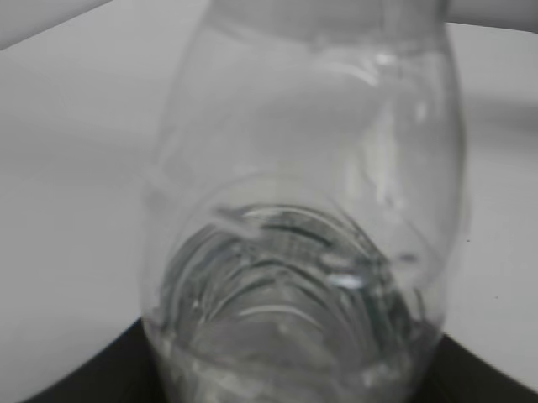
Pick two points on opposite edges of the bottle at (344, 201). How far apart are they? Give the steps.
Actual span ≈ 20.5 cm
Endpoints: (147, 201), (461, 201)
Apparent span = 461 − 147 = 314 px
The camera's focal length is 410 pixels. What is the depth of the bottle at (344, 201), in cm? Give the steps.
Distance = focal length × actual span ÷ apparent span = 410 × 20.5 ÷ 314 = 26.8 cm
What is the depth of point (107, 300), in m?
0.206
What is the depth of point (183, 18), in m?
0.533
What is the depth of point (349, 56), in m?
0.442
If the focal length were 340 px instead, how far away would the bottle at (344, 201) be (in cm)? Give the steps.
Distance = focal length × actual span ÷ apparent span = 340 × 20.5 ÷ 314 = 22.2 cm
